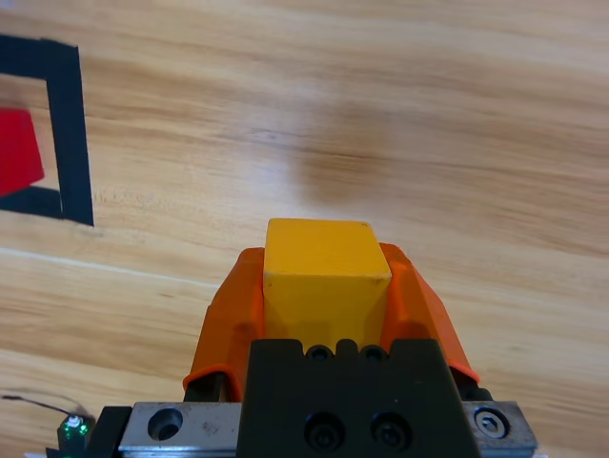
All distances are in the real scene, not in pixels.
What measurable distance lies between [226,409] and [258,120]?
15.6cm

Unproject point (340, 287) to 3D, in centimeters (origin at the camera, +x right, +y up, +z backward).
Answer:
(1.1, -1.8, -11.5)

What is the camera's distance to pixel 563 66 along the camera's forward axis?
0.178 metres

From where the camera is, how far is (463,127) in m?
0.193

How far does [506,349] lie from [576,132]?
14.1 cm

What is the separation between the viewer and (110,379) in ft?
0.938

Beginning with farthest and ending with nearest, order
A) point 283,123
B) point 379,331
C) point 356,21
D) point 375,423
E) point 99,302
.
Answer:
point 99,302 → point 283,123 → point 356,21 → point 379,331 → point 375,423

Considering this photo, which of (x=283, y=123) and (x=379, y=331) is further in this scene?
(x=283, y=123)

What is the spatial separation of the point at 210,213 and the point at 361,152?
9.5cm

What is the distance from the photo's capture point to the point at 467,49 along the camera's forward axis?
17.9 centimetres

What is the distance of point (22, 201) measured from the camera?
0.231 meters

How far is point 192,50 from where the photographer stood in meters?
0.189

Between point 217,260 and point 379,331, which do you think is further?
point 217,260

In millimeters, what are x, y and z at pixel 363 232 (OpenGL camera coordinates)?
(21, -1, -135)

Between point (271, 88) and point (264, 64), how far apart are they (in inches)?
0.46

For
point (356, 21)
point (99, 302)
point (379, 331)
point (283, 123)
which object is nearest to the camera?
point (379, 331)

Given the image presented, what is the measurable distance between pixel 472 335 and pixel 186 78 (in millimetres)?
232

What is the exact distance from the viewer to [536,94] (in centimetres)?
18.4

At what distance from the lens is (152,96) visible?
200 millimetres

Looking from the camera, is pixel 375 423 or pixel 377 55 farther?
pixel 377 55

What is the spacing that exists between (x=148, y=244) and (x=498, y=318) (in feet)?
0.749

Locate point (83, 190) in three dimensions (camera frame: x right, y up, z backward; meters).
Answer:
(-0.134, 0.023, -0.225)

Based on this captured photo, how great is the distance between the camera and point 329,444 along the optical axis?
66 mm
